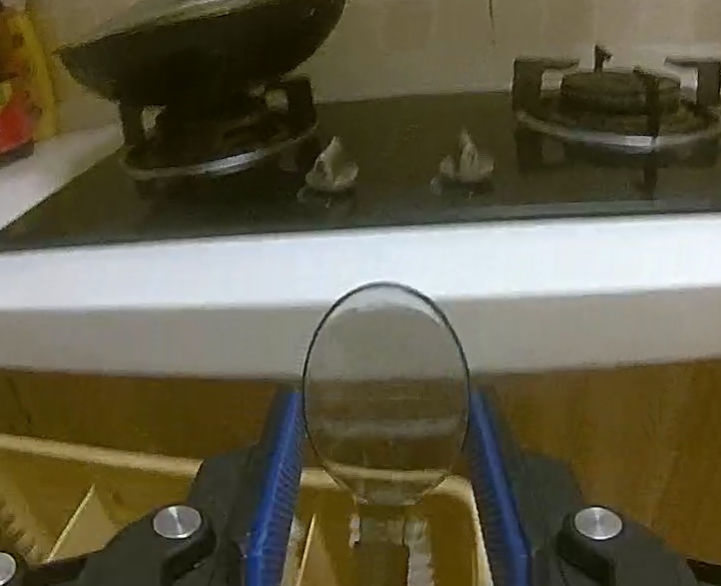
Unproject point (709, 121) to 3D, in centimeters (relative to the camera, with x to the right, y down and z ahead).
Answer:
(33.2, -16.1, 50.8)

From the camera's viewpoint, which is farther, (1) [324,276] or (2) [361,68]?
(2) [361,68]

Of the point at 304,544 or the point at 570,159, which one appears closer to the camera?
the point at 304,544

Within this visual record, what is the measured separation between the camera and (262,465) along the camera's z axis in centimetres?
9.6

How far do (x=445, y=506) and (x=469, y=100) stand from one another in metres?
0.613

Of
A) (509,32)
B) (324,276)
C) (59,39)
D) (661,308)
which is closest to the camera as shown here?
(661,308)

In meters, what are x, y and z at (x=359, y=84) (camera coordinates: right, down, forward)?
(-0.002, -0.295, 0.848)

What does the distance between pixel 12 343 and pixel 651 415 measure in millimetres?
432

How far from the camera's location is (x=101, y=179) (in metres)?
0.590

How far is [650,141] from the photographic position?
476mm

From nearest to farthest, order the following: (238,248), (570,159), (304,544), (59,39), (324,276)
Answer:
(304,544), (324,276), (238,248), (570,159), (59,39)

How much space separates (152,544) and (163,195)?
475 mm

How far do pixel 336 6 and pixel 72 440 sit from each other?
438mm

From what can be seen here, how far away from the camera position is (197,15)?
17.65 inches

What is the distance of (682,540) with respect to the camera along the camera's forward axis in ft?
1.399

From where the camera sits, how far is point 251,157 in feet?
1.831

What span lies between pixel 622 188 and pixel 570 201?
4.7cm

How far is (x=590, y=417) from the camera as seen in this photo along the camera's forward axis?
1.196 ft

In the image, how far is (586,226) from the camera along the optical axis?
1.210 ft

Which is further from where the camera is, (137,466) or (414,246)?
(414,246)

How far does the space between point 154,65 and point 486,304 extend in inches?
14.29

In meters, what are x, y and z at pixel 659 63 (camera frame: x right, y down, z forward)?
(0.423, -0.323, 0.764)

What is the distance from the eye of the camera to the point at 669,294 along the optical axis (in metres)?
0.300
